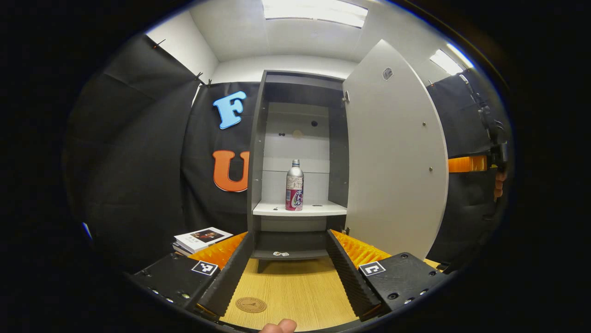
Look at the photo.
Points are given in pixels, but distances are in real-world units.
<question>How far does the point at (307, 62) sit from the point at (290, 78)?</question>
<answer>1.30 m</answer>
<question>How far is the point at (364, 200) to the point at (385, 189)?</question>
<answer>0.10 m</answer>
<question>Tell me the distance from the viewpoint to the point at (385, 189).</question>
<answer>0.32 m</answer>
<question>Judging by depth only, is the point at (288, 247) nearer to the viewer than the point at (364, 200)? True or false?</question>
<answer>false</answer>
<question>How far away does the point at (322, 229) sit from the point where this was shot?</question>
<answer>0.71 m</answer>
<question>is the point at (369, 80) nearer to camera compared to the point at (307, 62)
True or false?</question>
<answer>true</answer>
<question>I'd like the distance from the camera to the point at (290, 78).</question>
<answer>0.51 m</answer>
